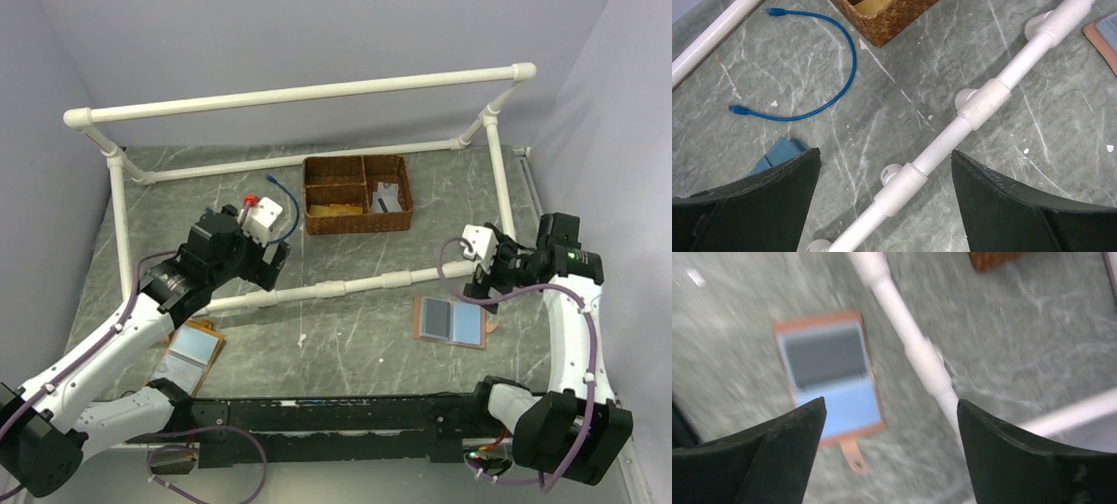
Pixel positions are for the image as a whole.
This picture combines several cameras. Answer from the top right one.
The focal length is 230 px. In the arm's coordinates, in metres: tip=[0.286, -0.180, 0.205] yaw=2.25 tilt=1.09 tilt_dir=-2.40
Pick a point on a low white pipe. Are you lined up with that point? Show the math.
Low white pipe: at (901, 189)
Spot straight below the gripper: (902, 163)
Offset right in the image ≈ -0.001 m
Offset up in the image ≈ -0.031 m
Image right, in the arm's axes = (cos(yaw), sin(yaw)) = (cos(2.25), sin(2.25)) = (-0.628, 0.778)
Image up, in the arm's axes = (-sin(yaw), cos(yaw)) = (-0.778, -0.628)
Move = offset right × image right + offset up × image up = -0.001 × (-0.628, 0.778) + (-0.031) × (-0.778, -0.628) = (0.025, 0.019) m
Goal = tip + move = (0.286, -0.180) + (0.025, 0.019) = (0.311, -0.161) m
Length of the move = √(0.025² + 0.019²) = 0.031 m
Lined up (within 0.02 m)? 0.031 ≥ 0.02, so no
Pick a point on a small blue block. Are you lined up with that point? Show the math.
Small blue block: at (779, 152)
Spot straight below the gripper: (902, 163)
Offset right in the image ≈ -0.185 m
Offset up in the image ≈ 0.016 m
Image right, in the arm's axes = (cos(yaw), sin(yaw)) = (cos(2.25), sin(2.25)) = (-0.628, 0.778)
Image up, in the arm's axes = (-sin(yaw), cos(yaw)) = (-0.778, -0.628)
Move = offset right × image right + offset up × image up = -0.185 × (-0.628, 0.778) + 0.016 × (-0.778, -0.628) = (0.104, -0.154) m
Goal = tip + move = (0.286, -0.180) + (0.104, -0.154) = (0.390, -0.334) m
Length of the move = √(0.104² + (-0.154)²) = 0.186 m
Lined up (within 0.02 m)? 0.186 ≥ 0.02, so no
